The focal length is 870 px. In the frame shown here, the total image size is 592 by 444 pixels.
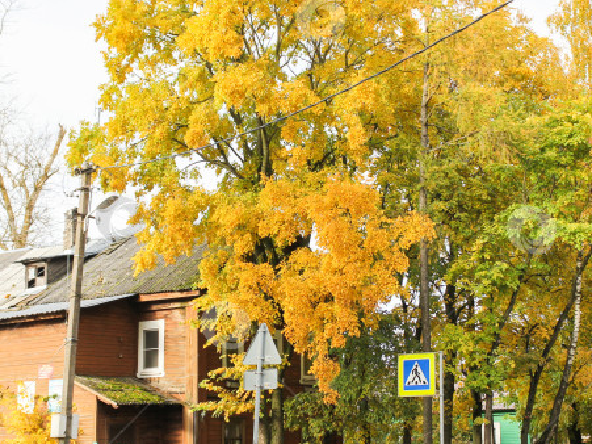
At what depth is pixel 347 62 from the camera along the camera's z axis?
72.8 feet

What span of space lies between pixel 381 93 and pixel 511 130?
3157 mm

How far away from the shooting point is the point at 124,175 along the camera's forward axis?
21042 mm

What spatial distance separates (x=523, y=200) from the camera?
2165cm

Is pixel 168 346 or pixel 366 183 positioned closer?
pixel 366 183

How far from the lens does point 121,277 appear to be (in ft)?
99.3

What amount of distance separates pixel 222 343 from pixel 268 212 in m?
4.52

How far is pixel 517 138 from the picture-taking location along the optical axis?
20.9 metres

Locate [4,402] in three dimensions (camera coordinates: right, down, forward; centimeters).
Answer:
(-446, 276, 1329)

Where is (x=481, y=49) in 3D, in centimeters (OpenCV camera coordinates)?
(439, -409, 2076)

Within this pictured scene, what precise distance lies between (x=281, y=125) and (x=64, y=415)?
335 inches

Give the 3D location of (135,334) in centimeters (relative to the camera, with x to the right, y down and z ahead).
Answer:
(-528, 370, 2869)

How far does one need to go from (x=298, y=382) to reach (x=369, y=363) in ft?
23.3

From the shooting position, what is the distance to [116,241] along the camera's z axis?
34.9 metres

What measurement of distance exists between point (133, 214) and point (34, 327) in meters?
8.95

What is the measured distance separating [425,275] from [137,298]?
11.1m

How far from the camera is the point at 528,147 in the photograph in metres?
21.3

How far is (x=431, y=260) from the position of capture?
24.3 m

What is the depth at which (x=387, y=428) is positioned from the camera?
957 inches

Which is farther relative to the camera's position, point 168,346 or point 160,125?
point 168,346
